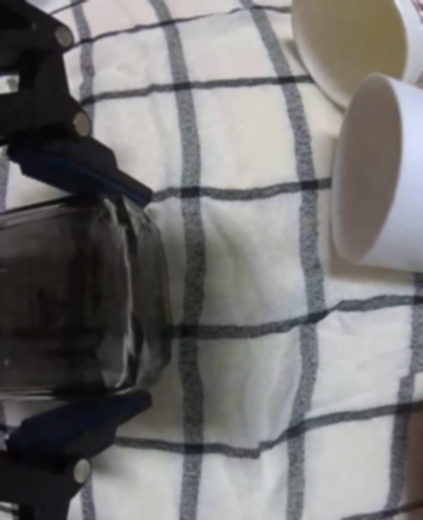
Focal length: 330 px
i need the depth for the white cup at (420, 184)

~7.0 cm.

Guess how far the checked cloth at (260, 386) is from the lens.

~12.1 cm.

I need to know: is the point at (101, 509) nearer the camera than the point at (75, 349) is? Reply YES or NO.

NO.

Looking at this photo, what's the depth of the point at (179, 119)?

~14.4 cm.

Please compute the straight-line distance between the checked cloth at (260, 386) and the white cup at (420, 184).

~9.4 cm.

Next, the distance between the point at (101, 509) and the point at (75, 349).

~9.5 cm.

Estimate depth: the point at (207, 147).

~14.0 cm.

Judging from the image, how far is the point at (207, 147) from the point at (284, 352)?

~9.3 cm.

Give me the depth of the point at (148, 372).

~10.2 cm.

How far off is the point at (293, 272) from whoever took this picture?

~12.8 cm.

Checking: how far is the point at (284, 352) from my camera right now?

~12.3 cm.

